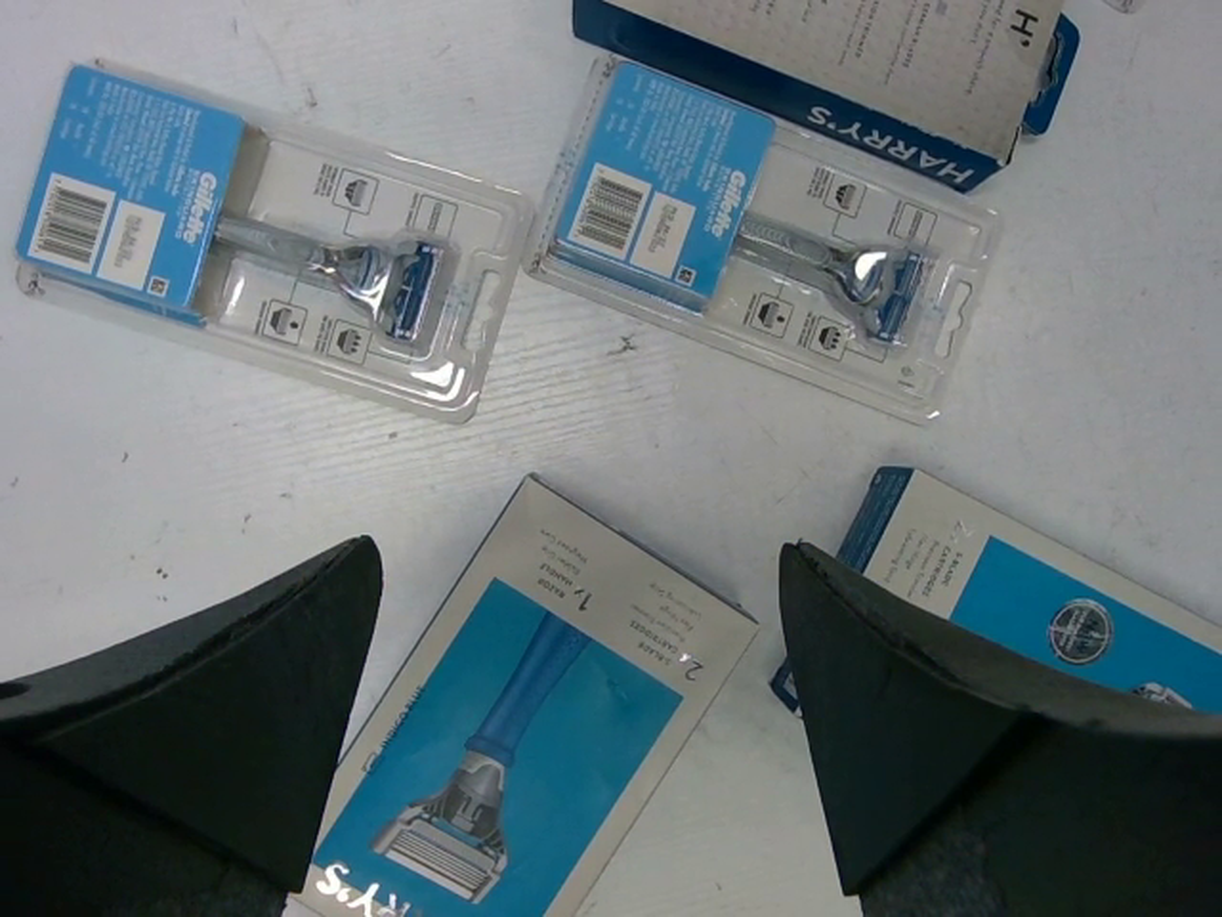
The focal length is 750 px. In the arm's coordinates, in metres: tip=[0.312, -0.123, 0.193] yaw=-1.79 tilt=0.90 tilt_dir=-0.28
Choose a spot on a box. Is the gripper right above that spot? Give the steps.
Box: pixel (569, 663)
Spot straight below the gripper: (571, 516)
Offset right in the picture ~ 0.000 m
Offset up in the picture ~ -0.057 m
Picture right, in the arm's axes = (cos(yaw), sin(yaw)) = (cos(-1.79), sin(-1.79)) = (-0.217, -0.976)
Picture up, in the arm's axes = (-sin(yaw), cos(yaw)) = (0.976, -0.217)
Move = offset right * picture right + offset up * picture up = 0.000 * (-0.217, -0.976) + (-0.057) * (0.976, -0.217) = (-0.056, 0.012) m
Target = tip + move = (0.312, -0.123) + (-0.056, 0.012) = (0.256, -0.111) m
Length of the move = sqrt((-0.056)**2 + 0.012**2) = 0.057 m
Lined up (within 0.02 m)? 0.057 >= 0.02, so no
